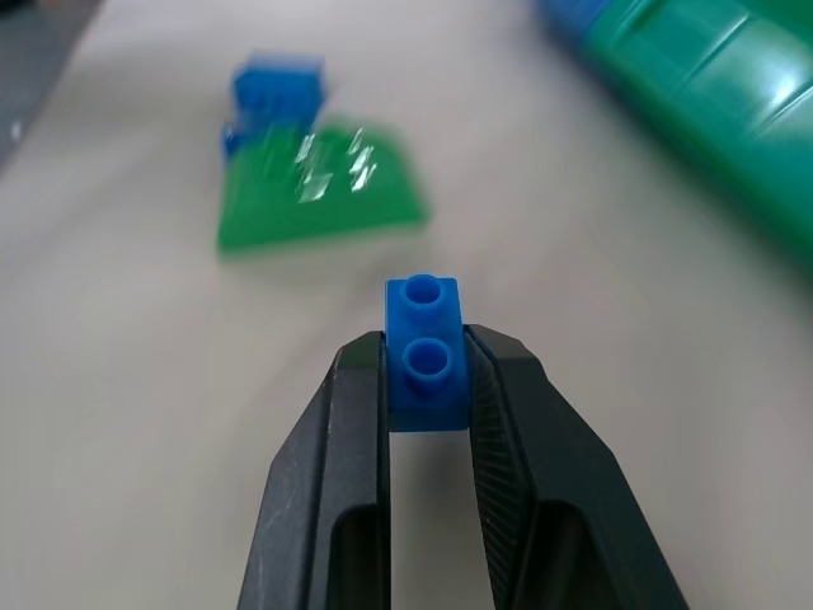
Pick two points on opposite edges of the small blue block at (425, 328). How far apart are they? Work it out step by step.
True size ≈ 3.1 cm
Opposite edges: (423, 274), (431, 429)
Size in pixels = sqrt((431 - 423)^2 + (429 - 274)^2) = 155 px
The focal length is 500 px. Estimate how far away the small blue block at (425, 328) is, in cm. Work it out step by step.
Distance from the camera = focal length * true size / size in pixels = 500 * 3.1 / 155 = 10.0 cm
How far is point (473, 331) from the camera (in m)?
0.094
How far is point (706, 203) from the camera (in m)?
0.150
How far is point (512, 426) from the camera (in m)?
0.068
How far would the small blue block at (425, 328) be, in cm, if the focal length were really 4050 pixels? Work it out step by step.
Distance from the camera = focal length * true size / size in pixels = 4050 * 3.1 / 155 = 81.0 cm
